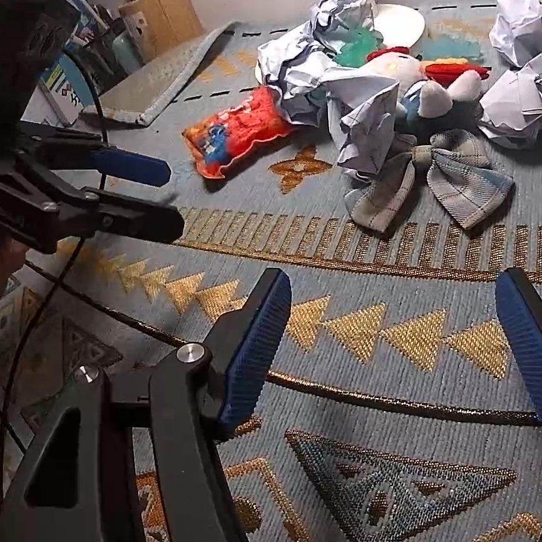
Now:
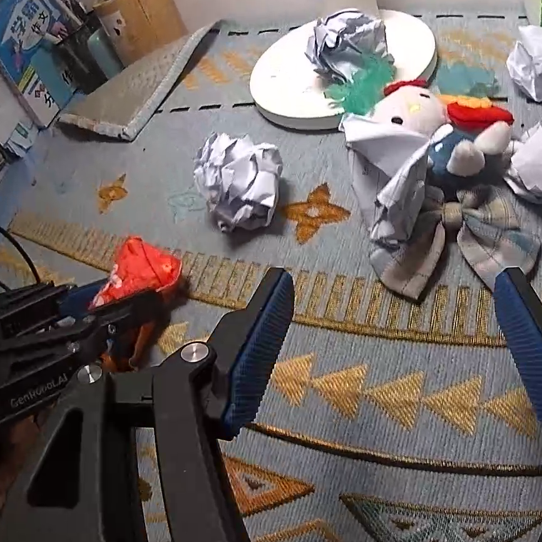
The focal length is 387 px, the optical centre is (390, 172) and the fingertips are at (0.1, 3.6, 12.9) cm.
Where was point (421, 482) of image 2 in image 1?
[372, 422]
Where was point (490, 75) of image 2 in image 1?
[476, 50]
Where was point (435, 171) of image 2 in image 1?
[408, 119]
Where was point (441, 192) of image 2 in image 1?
[414, 137]
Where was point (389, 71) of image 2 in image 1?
[375, 44]
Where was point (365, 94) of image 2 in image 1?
[350, 61]
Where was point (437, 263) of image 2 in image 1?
[405, 199]
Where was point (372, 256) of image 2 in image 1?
[346, 197]
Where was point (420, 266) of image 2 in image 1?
[389, 202]
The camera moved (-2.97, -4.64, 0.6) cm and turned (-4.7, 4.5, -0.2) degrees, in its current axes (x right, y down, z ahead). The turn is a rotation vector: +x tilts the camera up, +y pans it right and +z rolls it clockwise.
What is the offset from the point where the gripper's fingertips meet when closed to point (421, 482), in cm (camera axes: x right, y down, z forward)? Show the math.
Match in image 1: (372, 422)
Lens distortion: too large to triangulate
Depth by eye: about 12.3 cm
Right of the camera: about 1.3 cm
Down from the camera: about 12.9 cm
Offset = (right, down, depth) - fingertips = (1.3, 12.9, 12.3) - (0.1, 3.6, 12.9) = (1.2, 9.3, -0.6) cm
Between the fingers? no
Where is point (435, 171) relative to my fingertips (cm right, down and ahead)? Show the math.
Match in image 1: (408, 119)
Lens distortion: small
With the camera's turn undone = (408, 119) rotated by (4.7, -4.5, 0.2) degrees = (378, 86)
Shift in y = 86 - 171 = -85 px
Pixels from centre = 86 - 172 = -86 px
Depth = (focal length * move down - pixels from centre * move ahead) / shift = (387 * (-4.64) - (-86) * 0.6) / (-85) = (-1795.68 - (-51.6)) / (-85) = -1744.08 / (-85) = 20.5 cm
Right of the camera = (x - centre x) * depth / focal length = (435 - 390) * 20.5 / 387 = 2.4 cm
Down from the camera = (y - centre y) * depth / focal length = (171 - 172) * 20.5 / 387 = -0.1 cm
Offset = (right, down, depth) - fingertips = (2.4, -0.1, 20.5) - (0.1, 3.6, 12.9) = (2.3, -3.7, 7.6) cm
Between the fingers? no
